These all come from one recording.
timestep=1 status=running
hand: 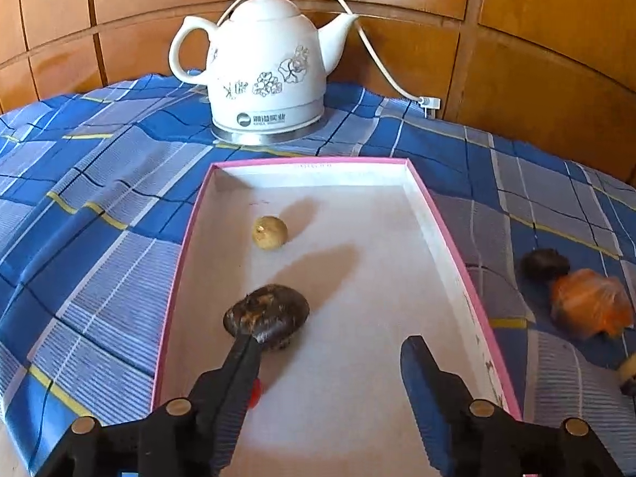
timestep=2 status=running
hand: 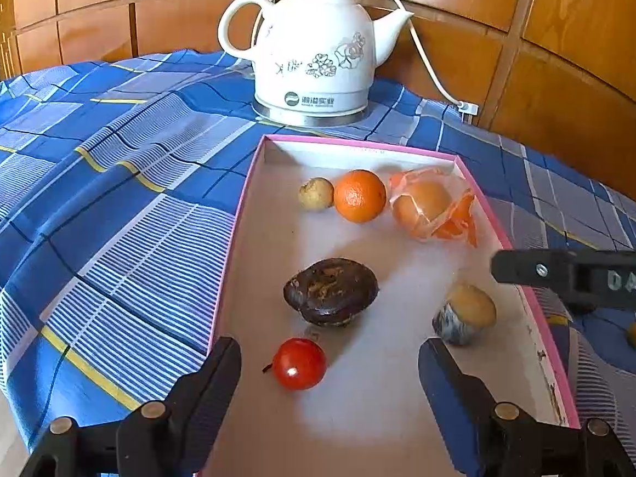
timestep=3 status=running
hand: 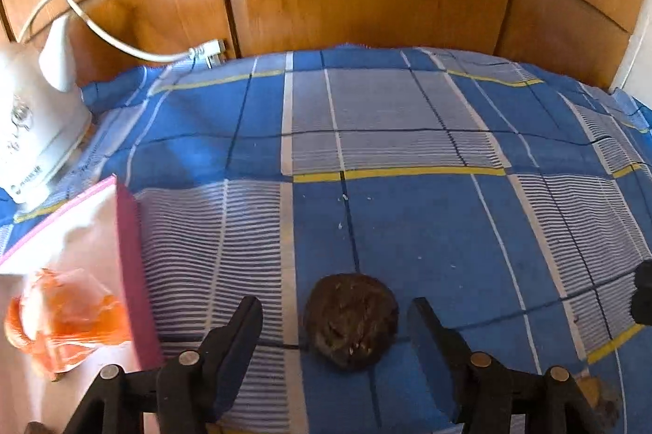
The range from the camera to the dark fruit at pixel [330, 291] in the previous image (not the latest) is 17.0 centimeters.
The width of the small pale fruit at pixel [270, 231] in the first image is 2.8 centimeters.
